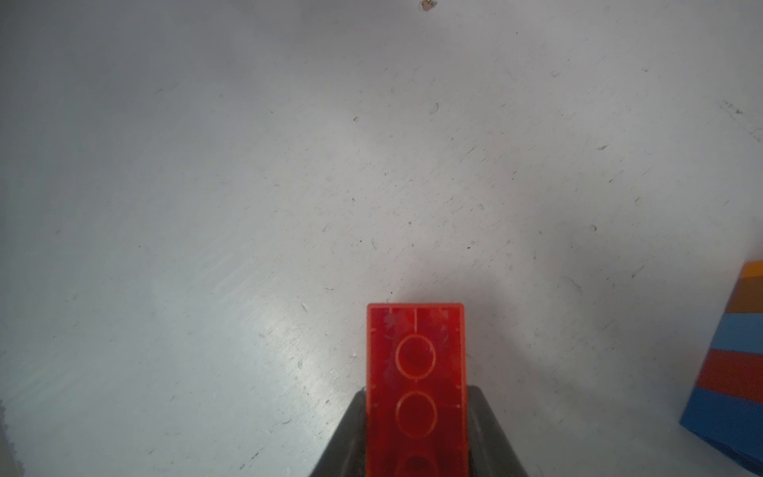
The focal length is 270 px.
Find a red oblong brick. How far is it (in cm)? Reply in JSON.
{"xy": [415, 371], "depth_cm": 7.8}
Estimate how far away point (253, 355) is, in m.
0.13
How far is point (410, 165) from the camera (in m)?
0.15
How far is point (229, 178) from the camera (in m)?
0.15
